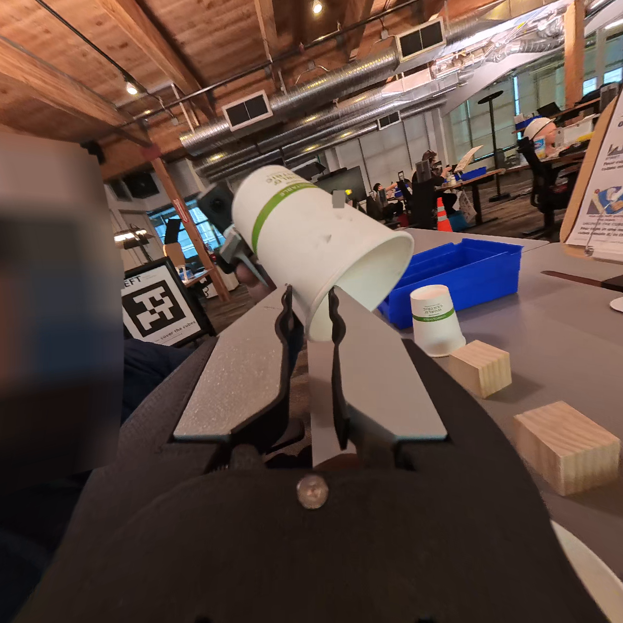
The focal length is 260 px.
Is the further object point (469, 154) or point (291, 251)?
point (469, 154)

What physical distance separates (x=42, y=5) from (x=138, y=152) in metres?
2.479

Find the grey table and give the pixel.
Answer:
[556,320]

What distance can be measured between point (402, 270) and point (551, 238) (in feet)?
11.512

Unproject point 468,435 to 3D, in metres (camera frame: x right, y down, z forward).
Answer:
(0.038, 0.030, 0.064)

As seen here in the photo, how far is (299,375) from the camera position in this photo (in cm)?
201.7

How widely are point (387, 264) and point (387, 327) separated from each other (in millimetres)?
89

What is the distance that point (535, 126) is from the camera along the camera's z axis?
2.679 meters

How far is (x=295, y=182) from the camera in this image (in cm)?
17.0

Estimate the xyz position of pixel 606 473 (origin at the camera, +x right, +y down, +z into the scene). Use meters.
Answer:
(0.257, 0.141, 0.228)

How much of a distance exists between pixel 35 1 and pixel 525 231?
5.413 metres

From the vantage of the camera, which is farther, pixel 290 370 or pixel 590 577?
pixel 290 370

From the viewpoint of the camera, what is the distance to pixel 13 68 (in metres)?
2.455

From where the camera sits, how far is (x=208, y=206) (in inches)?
12.81

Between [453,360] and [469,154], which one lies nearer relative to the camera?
[453,360]

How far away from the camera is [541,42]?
4.713 metres

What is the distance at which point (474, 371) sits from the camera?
0.347m

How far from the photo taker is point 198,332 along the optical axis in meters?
0.986

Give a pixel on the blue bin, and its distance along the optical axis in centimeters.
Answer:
[472, 269], 53.7 centimeters
